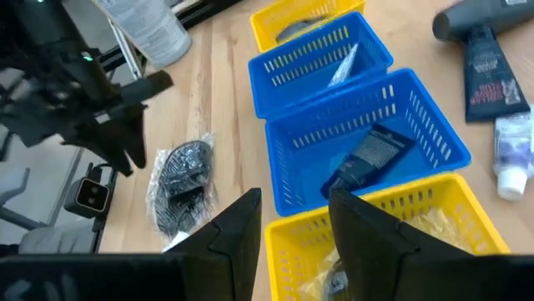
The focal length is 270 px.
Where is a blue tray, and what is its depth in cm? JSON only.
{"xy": [292, 71], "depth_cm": 38.0}
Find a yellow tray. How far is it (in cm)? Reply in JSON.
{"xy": [299, 238], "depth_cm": 23.6}
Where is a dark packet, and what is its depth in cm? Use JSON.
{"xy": [496, 100], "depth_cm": 25.0}
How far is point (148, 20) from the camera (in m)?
0.51
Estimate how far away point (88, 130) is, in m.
0.30
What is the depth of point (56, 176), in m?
2.20
